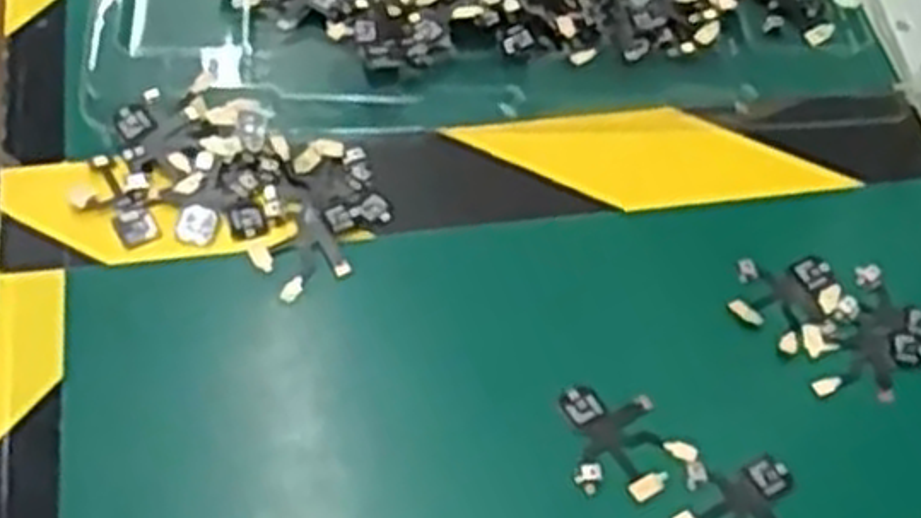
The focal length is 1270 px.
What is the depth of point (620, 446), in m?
0.34
